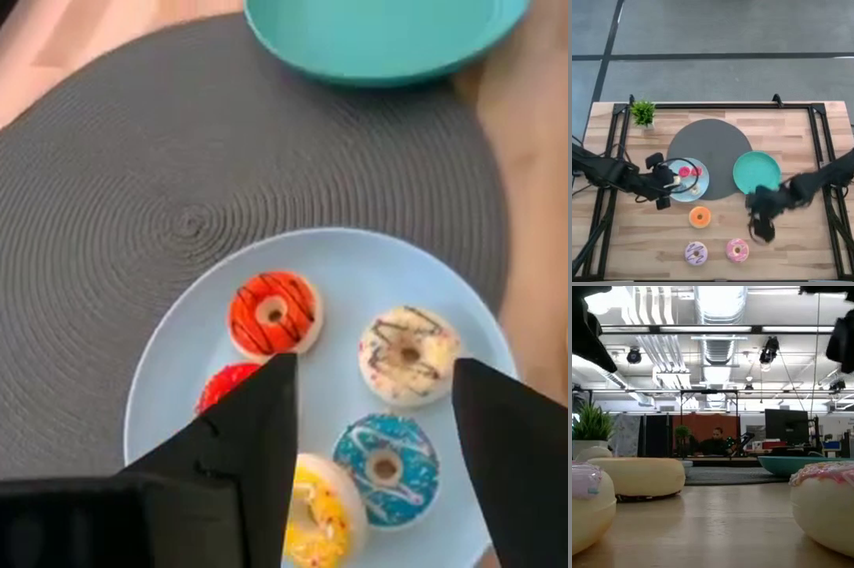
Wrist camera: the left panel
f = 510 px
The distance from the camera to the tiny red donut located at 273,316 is 10.2 inches.
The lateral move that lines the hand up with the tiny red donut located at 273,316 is 1.7 inches left.
